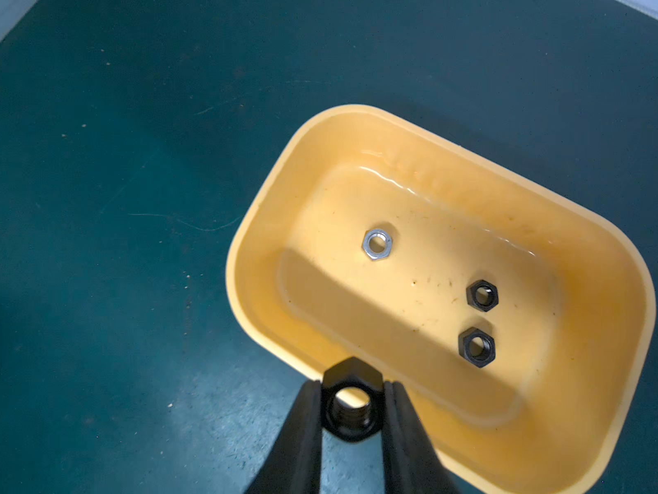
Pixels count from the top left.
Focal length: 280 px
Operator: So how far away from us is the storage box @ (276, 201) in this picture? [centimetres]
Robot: Roughly 19.9 centimetres
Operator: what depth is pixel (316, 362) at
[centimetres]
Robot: Roughly 17.7 centimetres
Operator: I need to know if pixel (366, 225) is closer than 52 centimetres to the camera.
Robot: Yep
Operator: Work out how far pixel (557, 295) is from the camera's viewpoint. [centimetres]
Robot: Roughly 21.6 centimetres
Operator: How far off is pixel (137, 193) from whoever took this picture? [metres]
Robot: Roughly 0.277 metres
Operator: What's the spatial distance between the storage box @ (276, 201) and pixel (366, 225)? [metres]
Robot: Roughly 0.085 metres
